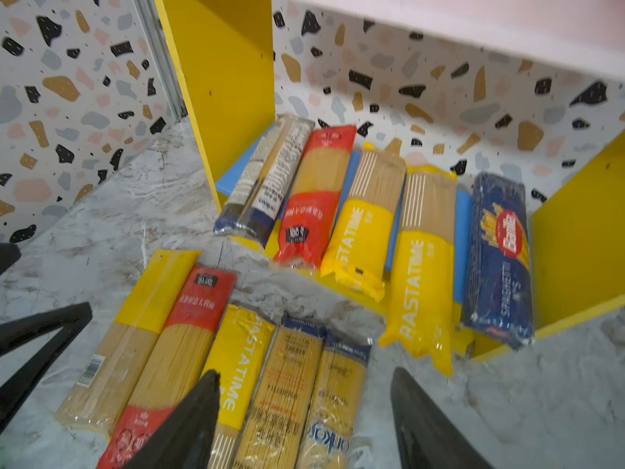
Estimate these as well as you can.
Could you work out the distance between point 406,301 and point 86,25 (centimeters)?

77.8 centimeters.

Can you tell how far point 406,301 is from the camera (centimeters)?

30.9 centimeters.

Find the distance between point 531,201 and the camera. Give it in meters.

0.597 meters.

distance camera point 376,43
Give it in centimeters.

50.3 centimeters.

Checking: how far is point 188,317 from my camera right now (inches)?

16.5 inches.

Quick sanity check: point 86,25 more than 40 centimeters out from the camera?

Yes.

